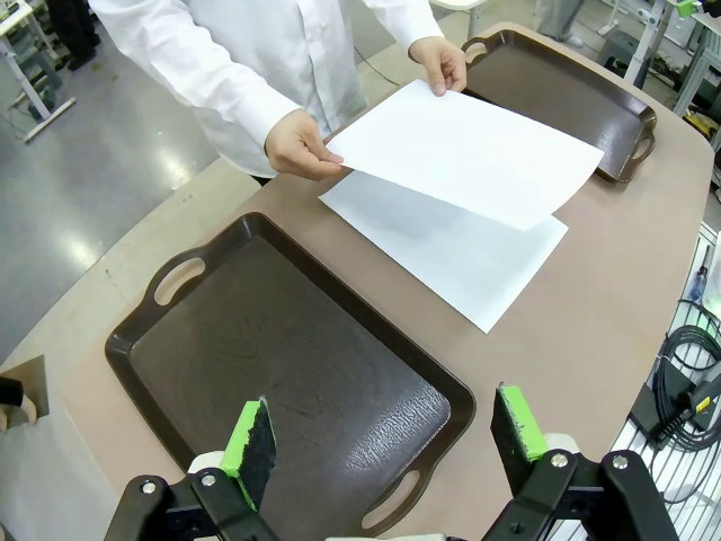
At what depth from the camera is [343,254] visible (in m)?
0.529

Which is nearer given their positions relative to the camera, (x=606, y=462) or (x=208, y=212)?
(x=606, y=462)

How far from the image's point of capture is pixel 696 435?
50.6 cm

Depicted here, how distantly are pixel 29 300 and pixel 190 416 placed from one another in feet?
5.843

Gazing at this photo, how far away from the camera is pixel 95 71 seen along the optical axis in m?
2.365

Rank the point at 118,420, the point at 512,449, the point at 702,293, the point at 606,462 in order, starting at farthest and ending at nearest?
the point at 702,293 > the point at 118,420 > the point at 512,449 > the point at 606,462

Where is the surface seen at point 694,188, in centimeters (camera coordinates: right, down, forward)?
(62.7, -19.4, 58.1)

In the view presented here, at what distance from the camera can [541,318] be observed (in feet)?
1.589

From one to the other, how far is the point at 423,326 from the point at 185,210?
153.4 centimetres

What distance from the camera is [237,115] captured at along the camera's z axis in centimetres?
46.9

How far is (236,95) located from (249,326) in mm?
295

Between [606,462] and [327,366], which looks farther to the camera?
[327,366]

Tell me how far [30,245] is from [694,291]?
2661mm

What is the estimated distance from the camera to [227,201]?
168.6 centimetres

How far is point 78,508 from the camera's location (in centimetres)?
112.4

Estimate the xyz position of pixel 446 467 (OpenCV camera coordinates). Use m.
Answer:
(0.088, 0.196, 0.415)

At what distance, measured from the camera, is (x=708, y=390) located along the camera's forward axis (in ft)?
1.653

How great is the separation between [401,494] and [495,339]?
21.2 cm

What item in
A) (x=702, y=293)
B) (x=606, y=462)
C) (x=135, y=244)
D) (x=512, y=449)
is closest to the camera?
(x=606, y=462)

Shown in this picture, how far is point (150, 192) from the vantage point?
173.8 centimetres

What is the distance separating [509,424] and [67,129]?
10.035ft

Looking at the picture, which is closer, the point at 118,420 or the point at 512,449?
the point at 512,449

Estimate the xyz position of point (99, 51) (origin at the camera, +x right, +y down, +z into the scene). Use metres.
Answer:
(-2.305, -2.060, 2.521)
